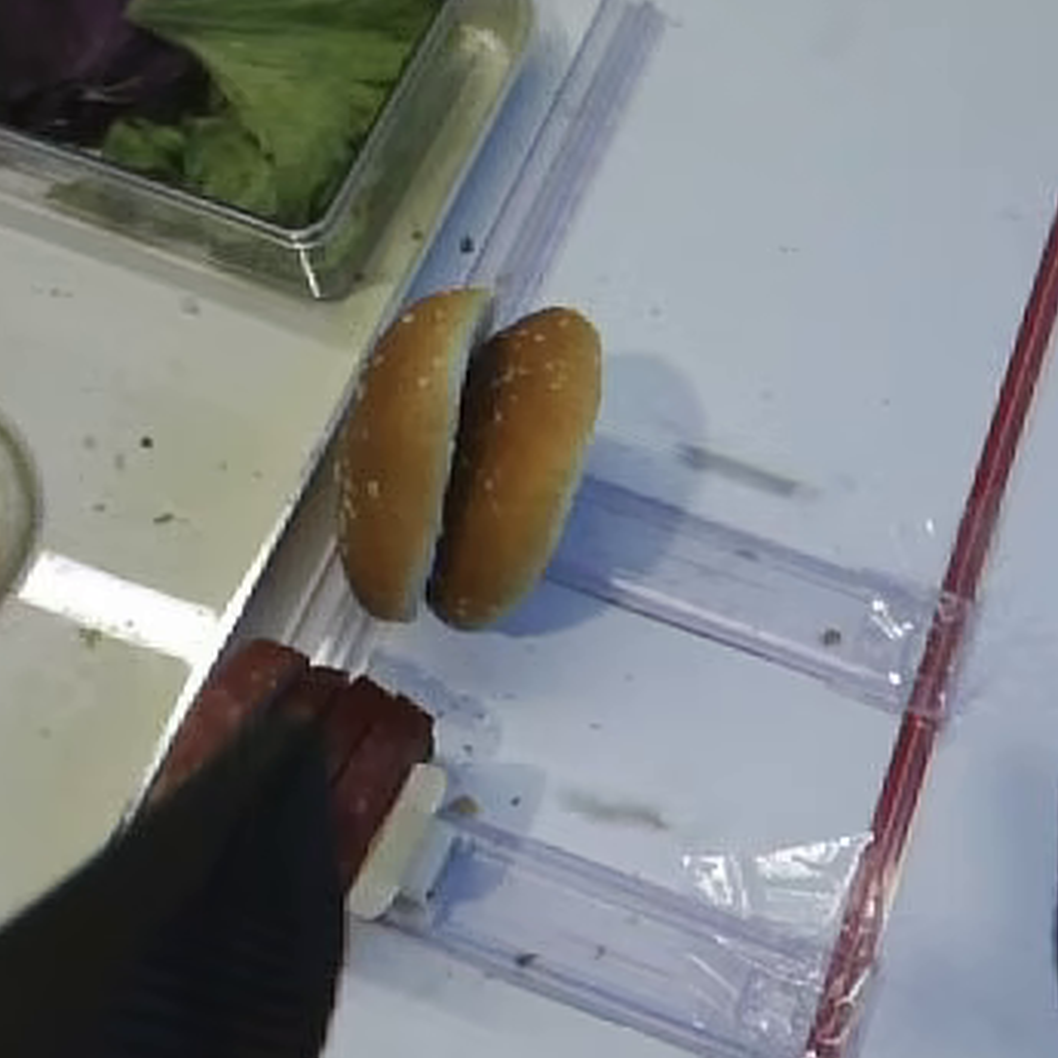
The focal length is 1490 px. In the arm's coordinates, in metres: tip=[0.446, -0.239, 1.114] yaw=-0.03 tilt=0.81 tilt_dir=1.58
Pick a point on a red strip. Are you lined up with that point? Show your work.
Red strip: pixel (872, 890)
Spot straight below the gripper: (731, 1035)
Gap right in the image ~ 0.039 m
Gap up in the image ~ 0.038 m
Image right, in the arm's axes = (cos(yaw), sin(yaw)) = (cos(-0.03), sin(-0.03)) = (1.000, -0.030)
Image up, in the arm's axes = (-sin(yaw), cos(yaw)) = (0.030, 1.000)
Move = gap right * image right + gap up * image up = 0.039 * (1.000, -0.030) + 0.038 * (0.030, 1.000) = (0.040, 0.037) m
Goal = tip + move = (0.446, -0.239) + (0.040, 0.037) = (0.486, -0.202) m
Distance to move = sqrt(0.040**2 + 0.037**2) = 0.054 m
Lined up (within 0.02 m)? 0.054 >= 0.02, so no
